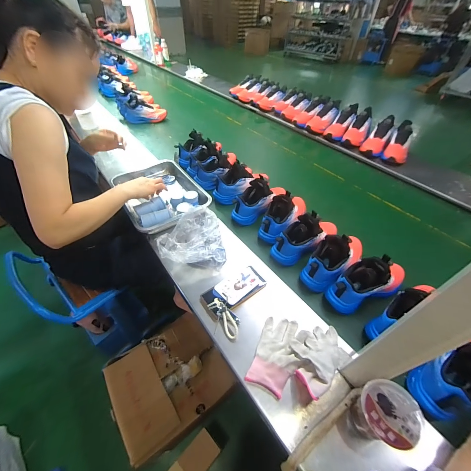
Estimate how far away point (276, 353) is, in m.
0.489
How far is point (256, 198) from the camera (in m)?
0.743
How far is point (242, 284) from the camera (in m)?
0.593
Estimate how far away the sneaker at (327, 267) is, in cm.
64.9
